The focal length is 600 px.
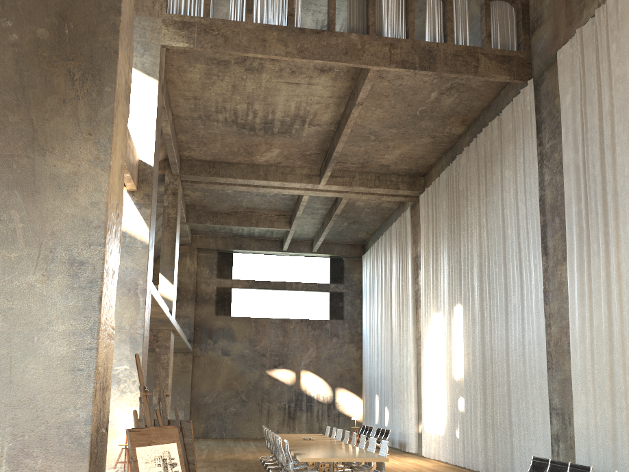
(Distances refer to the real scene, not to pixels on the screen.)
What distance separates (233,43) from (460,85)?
221 inches

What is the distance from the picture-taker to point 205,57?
46.5ft

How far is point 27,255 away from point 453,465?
14681 mm

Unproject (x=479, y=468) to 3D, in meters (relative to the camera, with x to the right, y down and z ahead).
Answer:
(4.08, 5.72, 14.30)

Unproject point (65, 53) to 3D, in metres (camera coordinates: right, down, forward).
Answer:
(-1.97, -1.43, 4.99)

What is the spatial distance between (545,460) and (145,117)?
387 inches

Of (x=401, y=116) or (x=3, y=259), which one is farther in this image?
(x=401, y=116)

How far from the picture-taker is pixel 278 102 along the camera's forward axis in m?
16.1

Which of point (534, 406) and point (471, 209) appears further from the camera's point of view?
point (471, 209)

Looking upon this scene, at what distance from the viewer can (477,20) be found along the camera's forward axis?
17092 mm

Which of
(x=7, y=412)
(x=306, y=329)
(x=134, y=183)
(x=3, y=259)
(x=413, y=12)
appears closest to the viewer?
(x=7, y=412)

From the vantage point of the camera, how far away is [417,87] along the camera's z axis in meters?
15.2

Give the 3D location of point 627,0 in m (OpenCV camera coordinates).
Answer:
(5.13, -3.83, 10.35)

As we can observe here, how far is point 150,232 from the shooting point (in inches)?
459

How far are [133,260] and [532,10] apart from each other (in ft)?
33.6

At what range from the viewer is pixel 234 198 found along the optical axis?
76.6 feet

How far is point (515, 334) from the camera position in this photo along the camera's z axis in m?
13.1

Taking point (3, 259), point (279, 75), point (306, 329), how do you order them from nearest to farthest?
point (3, 259)
point (279, 75)
point (306, 329)

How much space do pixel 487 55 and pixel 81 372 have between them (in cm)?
1195

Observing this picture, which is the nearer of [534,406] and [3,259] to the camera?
[3,259]

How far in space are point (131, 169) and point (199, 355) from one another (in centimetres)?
1776

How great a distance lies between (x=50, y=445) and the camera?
4.19 meters

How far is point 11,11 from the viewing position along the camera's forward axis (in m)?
5.02
